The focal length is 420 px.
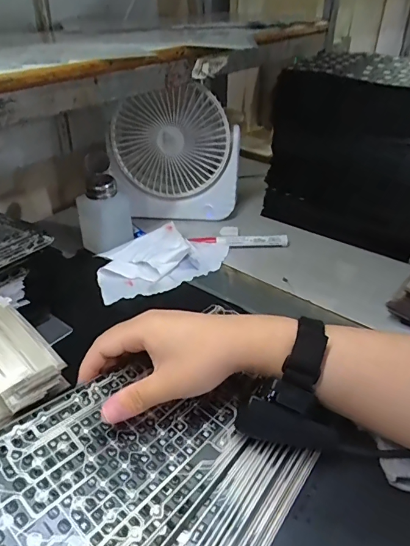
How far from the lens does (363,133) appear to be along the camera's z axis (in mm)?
543

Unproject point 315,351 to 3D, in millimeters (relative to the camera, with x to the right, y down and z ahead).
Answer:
(81, 58, 308)

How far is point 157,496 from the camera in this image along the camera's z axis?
28.3cm

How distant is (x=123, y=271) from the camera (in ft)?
1.735

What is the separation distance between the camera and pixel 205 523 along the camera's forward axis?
275mm

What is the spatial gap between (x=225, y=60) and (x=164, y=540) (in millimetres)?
461

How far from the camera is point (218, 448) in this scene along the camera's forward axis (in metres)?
0.317

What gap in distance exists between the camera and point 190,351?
0.317 metres

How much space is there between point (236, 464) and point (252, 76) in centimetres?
83.5

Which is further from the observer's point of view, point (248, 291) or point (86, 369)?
point (248, 291)

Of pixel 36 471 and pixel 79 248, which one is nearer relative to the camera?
pixel 36 471

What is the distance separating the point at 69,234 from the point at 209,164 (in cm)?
22.7

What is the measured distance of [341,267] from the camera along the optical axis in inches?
21.60

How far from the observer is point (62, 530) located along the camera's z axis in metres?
0.254

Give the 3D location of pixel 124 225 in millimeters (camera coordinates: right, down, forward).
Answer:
(-110, -66, 572)

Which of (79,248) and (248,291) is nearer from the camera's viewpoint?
(248,291)

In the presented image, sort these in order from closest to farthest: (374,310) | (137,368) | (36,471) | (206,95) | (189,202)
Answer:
(36,471), (137,368), (374,310), (206,95), (189,202)

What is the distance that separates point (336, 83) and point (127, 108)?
279 millimetres

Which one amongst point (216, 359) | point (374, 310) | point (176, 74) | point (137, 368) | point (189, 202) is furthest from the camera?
point (189, 202)

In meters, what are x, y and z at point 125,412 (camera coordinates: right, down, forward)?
(-0.057, 0.101, 0.301)

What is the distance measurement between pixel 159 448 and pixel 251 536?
3.37 inches

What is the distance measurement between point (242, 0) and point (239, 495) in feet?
2.957

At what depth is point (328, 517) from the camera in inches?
11.33
